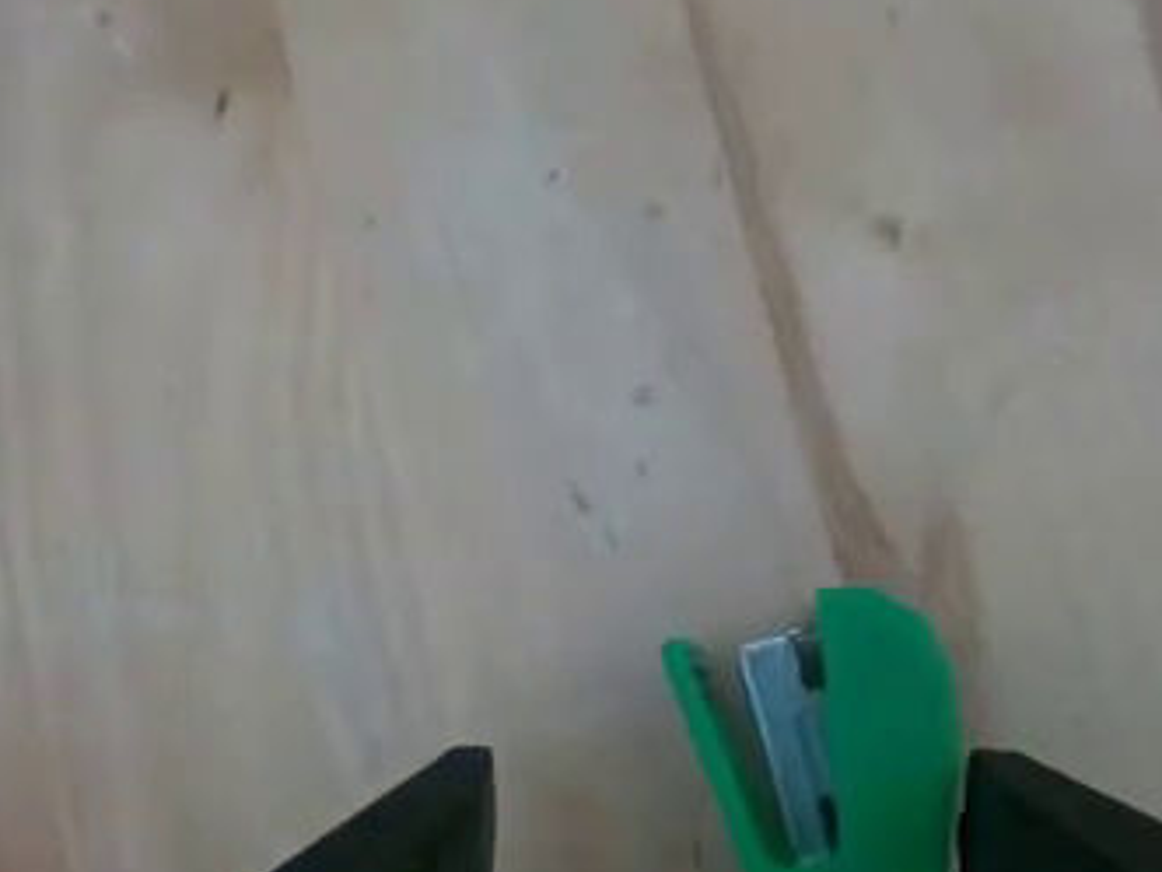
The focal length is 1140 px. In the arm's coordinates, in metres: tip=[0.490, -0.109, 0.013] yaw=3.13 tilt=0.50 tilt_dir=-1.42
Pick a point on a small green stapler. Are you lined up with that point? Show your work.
Small green stapler: pixel (834, 796)
Spot straight below the gripper: (719, 783)
Gap right in the image: about 0.011 m
Gap up in the image: about -0.002 m
Image right, in the arm's axes = (cos(yaw), sin(yaw)) = (cos(3.13), sin(3.13)) = (-1.000, 0.012)
Image up, in the arm's axes = (-sin(yaw), cos(yaw)) = (-0.012, -1.000)
Move = gap right * image right + gap up * image up = 0.011 * (-1.000, 0.012) + (-0.002) * (-0.012, -1.000) = (-0.011, 0.002) m
New position = tip + move = (0.490, -0.109) + (-0.011, 0.002) = (0.479, -0.107) m
Distance to move = sqrt((-0.011)^2 + 0.002^2) = 0.011 m
Lined up (within 0.02 m)? 0.011 < 0.02, so yes
